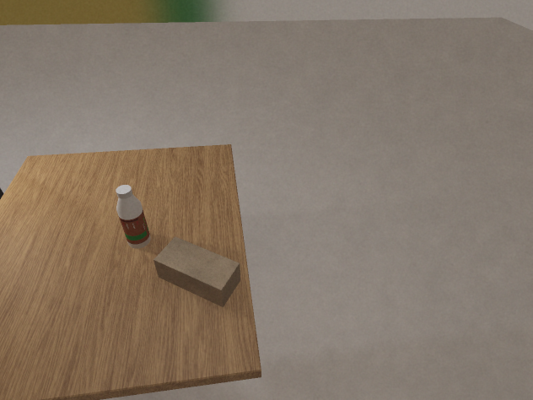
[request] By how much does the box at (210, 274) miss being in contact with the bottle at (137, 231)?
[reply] 8 cm.
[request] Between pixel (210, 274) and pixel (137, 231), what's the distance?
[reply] 21 cm.
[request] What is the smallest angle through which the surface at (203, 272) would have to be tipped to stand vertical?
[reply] 90°.
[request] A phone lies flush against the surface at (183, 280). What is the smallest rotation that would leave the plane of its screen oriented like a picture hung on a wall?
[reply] 0°.
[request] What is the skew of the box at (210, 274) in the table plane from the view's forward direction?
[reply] 66°.
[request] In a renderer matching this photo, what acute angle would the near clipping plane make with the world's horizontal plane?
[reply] 48°.
